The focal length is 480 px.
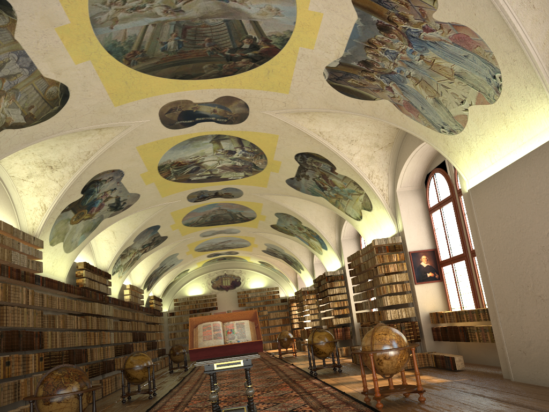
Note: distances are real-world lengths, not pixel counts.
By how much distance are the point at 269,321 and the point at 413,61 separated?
3104 cm

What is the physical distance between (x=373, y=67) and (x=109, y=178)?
29.5 ft

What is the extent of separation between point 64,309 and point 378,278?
974 centimetres

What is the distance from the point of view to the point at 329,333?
1536 centimetres

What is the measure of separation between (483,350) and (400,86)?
7.19 m

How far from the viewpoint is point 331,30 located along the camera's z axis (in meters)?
9.21

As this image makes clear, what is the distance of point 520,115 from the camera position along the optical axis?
8.15 meters

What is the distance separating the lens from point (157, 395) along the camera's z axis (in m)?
15.2

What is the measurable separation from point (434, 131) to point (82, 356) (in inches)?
523

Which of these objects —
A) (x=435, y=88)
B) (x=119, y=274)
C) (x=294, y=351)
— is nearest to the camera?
(x=435, y=88)

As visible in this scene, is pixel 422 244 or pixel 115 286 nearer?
pixel 422 244

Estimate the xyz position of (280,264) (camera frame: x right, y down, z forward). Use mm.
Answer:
(440, 3844, 37143)

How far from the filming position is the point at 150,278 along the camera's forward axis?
3024 centimetres

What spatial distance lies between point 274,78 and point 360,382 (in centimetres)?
784

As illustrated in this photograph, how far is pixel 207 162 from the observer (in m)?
16.6

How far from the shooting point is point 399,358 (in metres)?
8.55

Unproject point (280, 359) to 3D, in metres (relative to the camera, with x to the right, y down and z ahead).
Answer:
(0.28, 7.28, 24.01)

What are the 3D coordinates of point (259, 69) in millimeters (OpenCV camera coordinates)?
(-351, -3351, 10914)

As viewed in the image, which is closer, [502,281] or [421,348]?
[502,281]

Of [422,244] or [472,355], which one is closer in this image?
[472,355]

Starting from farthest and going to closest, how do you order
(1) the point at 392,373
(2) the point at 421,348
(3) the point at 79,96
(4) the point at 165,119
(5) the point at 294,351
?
(5) the point at 294,351 → (2) the point at 421,348 → (4) the point at 165,119 → (3) the point at 79,96 → (1) the point at 392,373

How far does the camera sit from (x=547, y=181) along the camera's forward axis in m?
7.86

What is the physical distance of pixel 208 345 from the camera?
803 centimetres
